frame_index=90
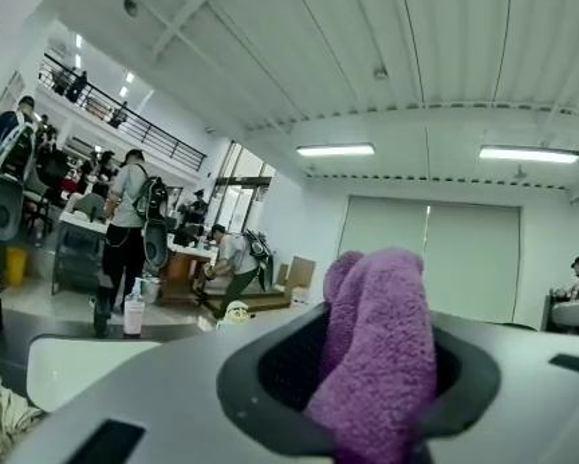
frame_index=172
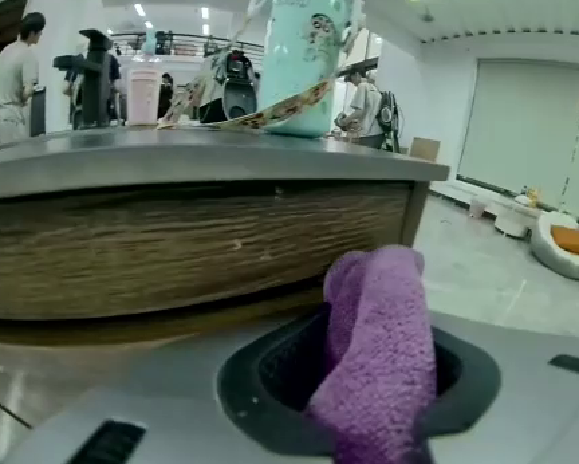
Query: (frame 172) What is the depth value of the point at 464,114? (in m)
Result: 2.06 m
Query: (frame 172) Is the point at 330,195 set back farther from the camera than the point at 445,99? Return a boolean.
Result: false
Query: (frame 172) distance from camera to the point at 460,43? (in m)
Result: 1.65 m
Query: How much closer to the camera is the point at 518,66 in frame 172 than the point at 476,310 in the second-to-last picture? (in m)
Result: 1.32 m
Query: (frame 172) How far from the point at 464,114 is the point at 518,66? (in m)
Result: 1.17 m
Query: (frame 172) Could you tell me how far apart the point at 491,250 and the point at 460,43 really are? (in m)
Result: 3.40 m
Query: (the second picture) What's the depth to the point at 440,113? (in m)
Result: 2.42 m
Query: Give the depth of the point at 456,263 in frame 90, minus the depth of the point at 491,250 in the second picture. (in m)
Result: 1.42 m
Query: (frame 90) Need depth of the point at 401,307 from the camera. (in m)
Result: 0.07 m
